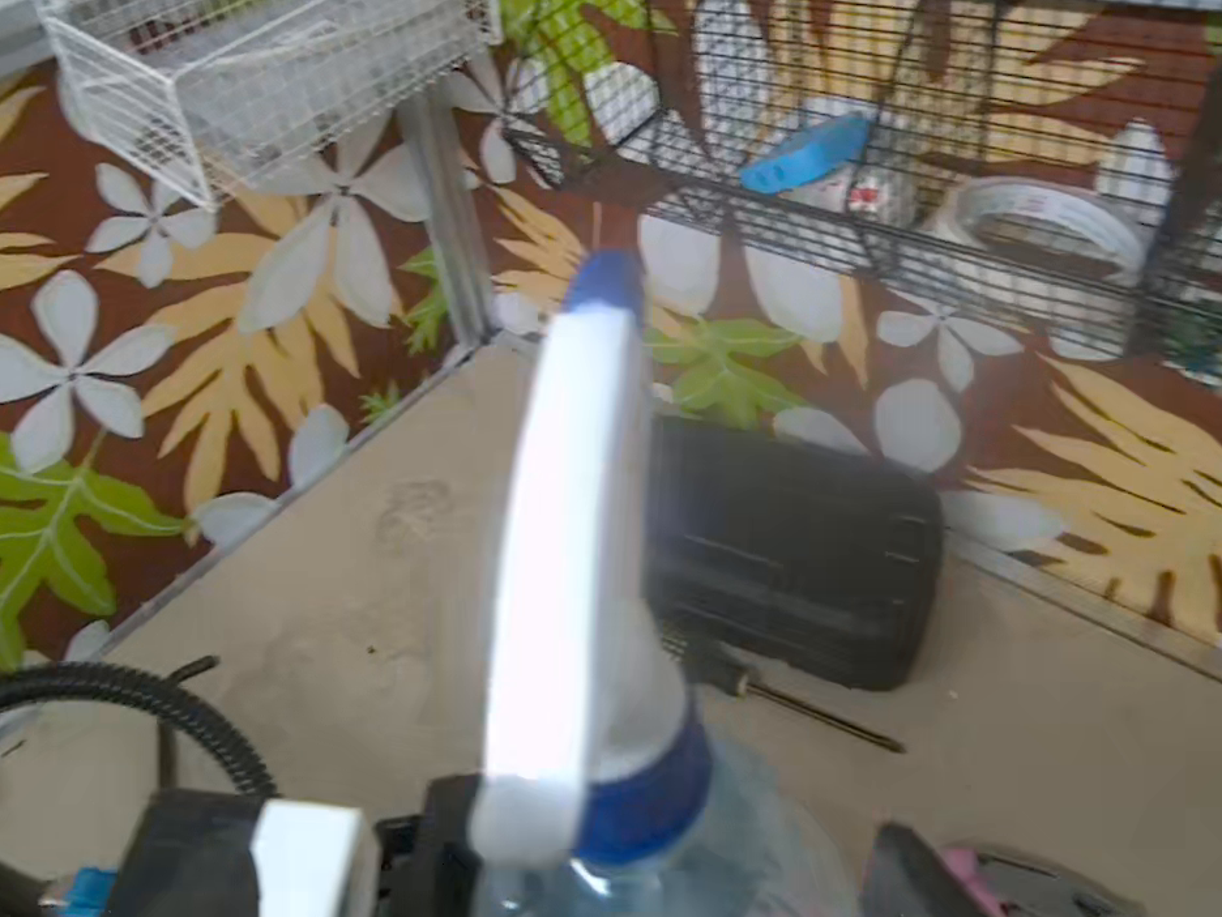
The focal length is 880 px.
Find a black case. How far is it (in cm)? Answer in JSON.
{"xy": [789, 533], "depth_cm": 58.7}
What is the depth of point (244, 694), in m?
0.65
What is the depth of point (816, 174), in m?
0.47
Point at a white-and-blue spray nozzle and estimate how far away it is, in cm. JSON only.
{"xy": [589, 696], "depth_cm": 11.7}
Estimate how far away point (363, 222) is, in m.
0.84
